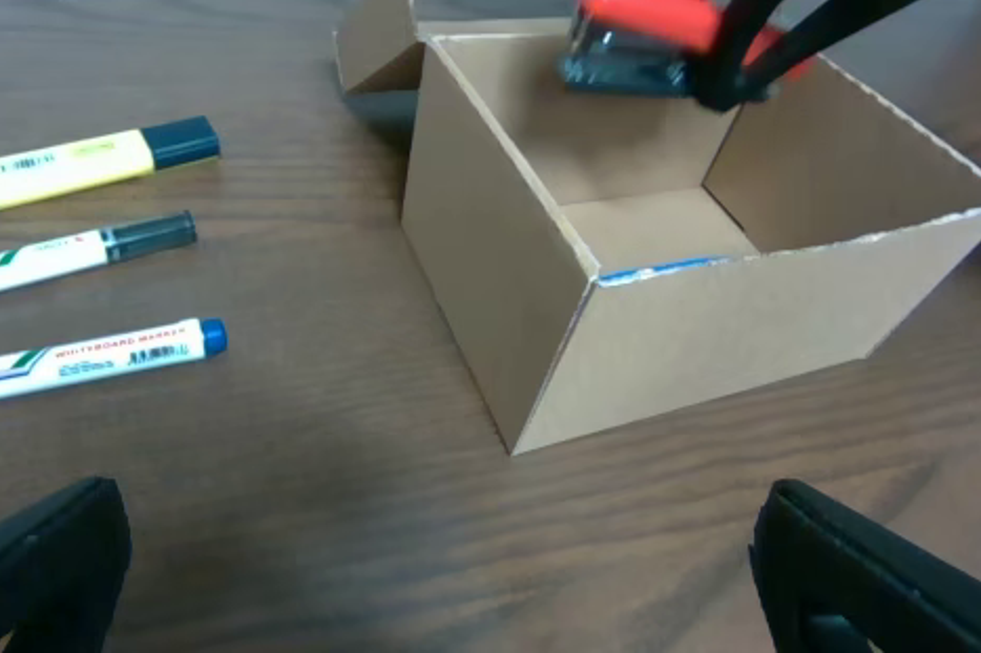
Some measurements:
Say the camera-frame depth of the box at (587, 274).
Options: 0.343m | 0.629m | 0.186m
0.186m

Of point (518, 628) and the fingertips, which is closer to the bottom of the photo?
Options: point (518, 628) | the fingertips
point (518, 628)

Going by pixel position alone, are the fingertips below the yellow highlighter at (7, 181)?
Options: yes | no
yes

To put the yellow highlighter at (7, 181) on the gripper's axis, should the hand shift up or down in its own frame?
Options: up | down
down

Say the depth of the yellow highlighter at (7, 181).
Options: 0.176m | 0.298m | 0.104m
0.298m

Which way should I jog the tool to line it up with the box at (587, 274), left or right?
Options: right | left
right

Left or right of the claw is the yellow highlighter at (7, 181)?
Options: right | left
left

